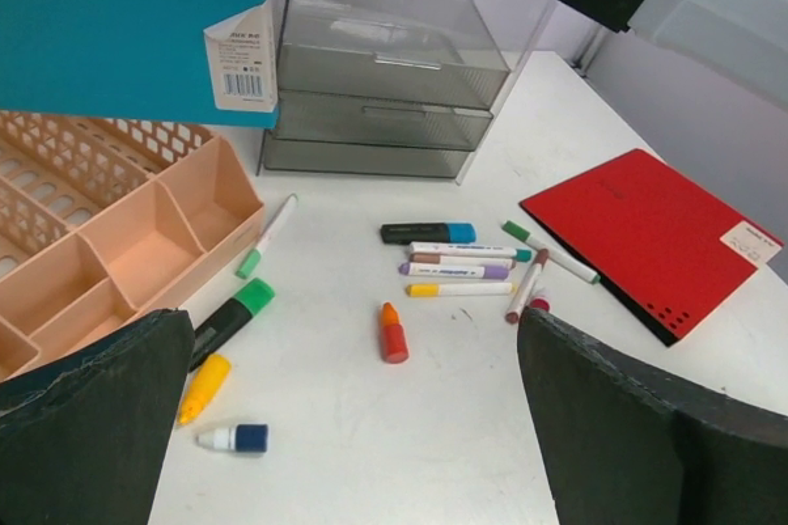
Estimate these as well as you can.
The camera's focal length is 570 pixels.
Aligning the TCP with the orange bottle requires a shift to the right.
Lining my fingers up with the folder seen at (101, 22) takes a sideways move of 17.2 centimetres left.
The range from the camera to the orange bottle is 50.7 centimetres.
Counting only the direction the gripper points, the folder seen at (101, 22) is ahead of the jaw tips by 27.8 centimetres.
